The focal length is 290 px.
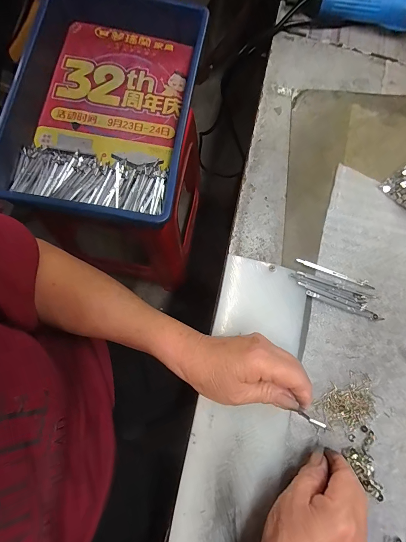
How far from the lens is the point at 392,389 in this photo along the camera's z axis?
1.014 feet

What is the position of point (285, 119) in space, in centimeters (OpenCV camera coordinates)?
(10.4, -19.2, 36.5)

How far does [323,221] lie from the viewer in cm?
34.1

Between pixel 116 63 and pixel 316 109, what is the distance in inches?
15.78

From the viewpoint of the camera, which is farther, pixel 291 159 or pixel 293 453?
pixel 291 159

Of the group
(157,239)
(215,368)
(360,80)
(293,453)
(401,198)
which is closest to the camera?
(215,368)

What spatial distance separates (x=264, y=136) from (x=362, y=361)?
287 mm

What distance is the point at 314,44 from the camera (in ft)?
1.256

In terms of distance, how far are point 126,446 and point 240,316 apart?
0.260 meters

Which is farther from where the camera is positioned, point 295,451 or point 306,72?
point 306,72

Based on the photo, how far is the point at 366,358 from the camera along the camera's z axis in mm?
314

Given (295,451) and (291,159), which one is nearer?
(295,451)

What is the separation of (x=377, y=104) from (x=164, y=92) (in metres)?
0.365

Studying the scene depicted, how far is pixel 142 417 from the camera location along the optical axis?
410 mm

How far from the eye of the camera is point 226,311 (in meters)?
0.310

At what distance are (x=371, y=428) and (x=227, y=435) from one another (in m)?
0.151

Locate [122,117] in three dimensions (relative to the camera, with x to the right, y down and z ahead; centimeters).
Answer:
(-14.8, -28.1, 52.8)

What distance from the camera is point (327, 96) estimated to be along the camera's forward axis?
1.221 ft

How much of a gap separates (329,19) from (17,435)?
56.5 cm

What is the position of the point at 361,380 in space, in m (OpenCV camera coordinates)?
(0.169, 0.117, 0.307)

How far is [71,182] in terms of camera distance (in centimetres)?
47.0

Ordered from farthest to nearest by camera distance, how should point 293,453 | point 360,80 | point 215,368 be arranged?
point 360,80, point 293,453, point 215,368

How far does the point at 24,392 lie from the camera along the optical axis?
0.211 m
